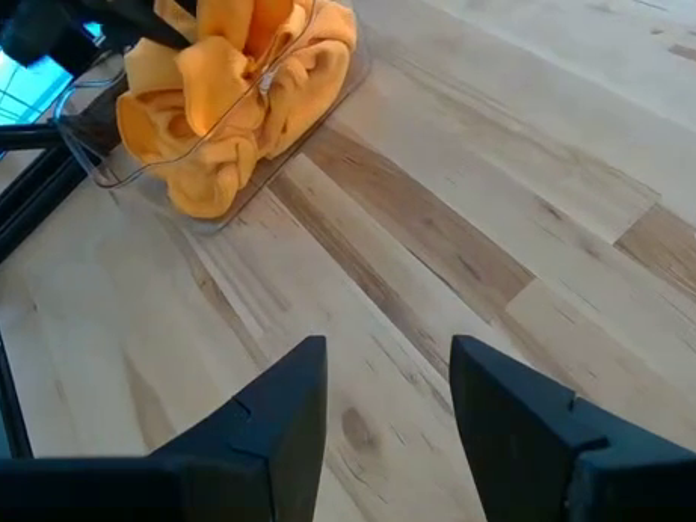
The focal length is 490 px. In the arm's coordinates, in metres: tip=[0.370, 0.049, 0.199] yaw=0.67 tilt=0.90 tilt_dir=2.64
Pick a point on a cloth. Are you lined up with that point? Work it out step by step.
Cloth: pixel (195, 88)
Going straight down, the gripper lands at: (530, 449)
Error right in the image ≈ -0.185 m
Error up in the image ≈ 0.253 m
Image right, in the arm's axes = (cos(yaw), sin(yaw)) = (cos(0.67), sin(0.67)) = (0.784, 0.621)
Image up, in the arm's axes = (-sin(yaw), cos(yaw)) = (-0.621, 0.784)
Move = error right × image right + error up × image up = -0.185 × (0.784, 0.621) + 0.253 × (-0.621, 0.784) = (-0.302, 0.083) m
New position = tip + move = (0.370, 0.049) + (-0.302, 0.083) = (0.068, 0.132) m
Distance to move = √((-0.302)² + 0.083²) = 0.313 m
Lined up (within 0.02 m)? 0.313 ≥ 0.02, so no
